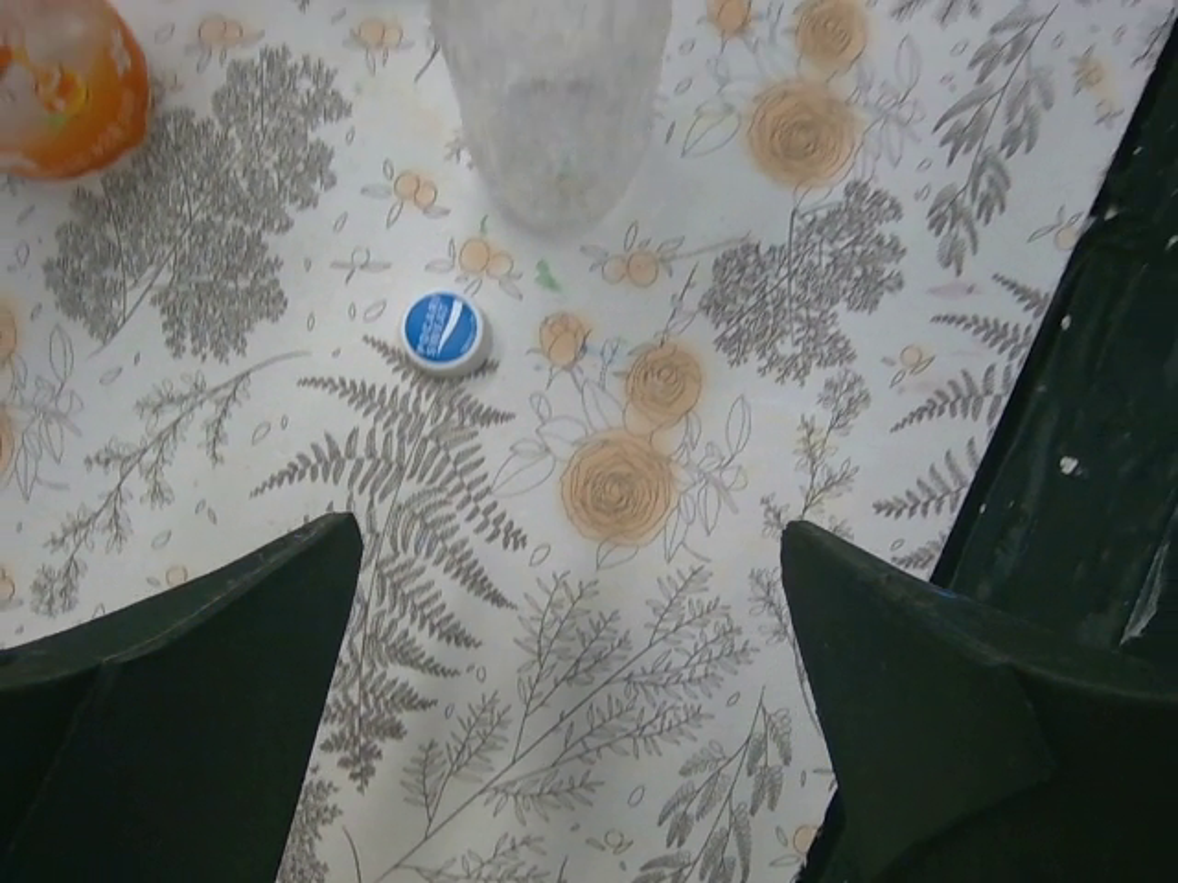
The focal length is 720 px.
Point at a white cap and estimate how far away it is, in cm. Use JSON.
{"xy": [444, 326], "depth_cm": 24.4}
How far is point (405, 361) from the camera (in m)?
0.259
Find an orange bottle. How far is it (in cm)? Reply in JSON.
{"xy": [76, 87], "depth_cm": 22.8}
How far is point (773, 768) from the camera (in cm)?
24.9
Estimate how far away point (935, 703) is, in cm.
8.8
